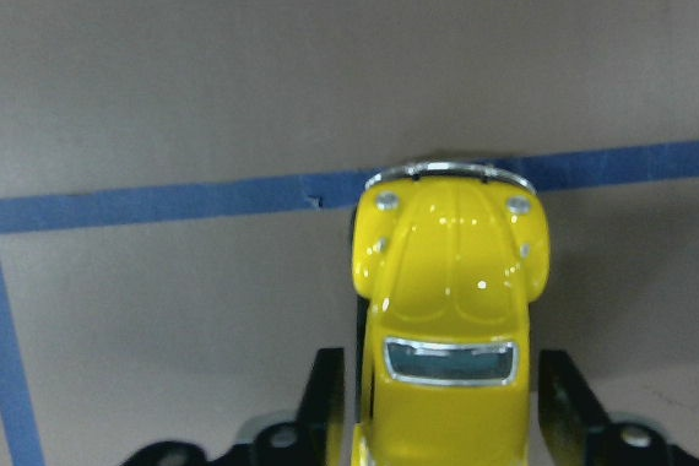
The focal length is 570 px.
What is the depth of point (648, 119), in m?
0.158
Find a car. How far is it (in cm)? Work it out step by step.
Pixel: (450, 274)
Edges: (364, 315), (529, 315)
Apparent span = 529 - 364 = 165 px
Real span ≈ 4.1 cm
Depth = focal length * real span / apparent span = 570 * 4.1 / 165 = 14.2 cm
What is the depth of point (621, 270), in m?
0.166
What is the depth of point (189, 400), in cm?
17.6
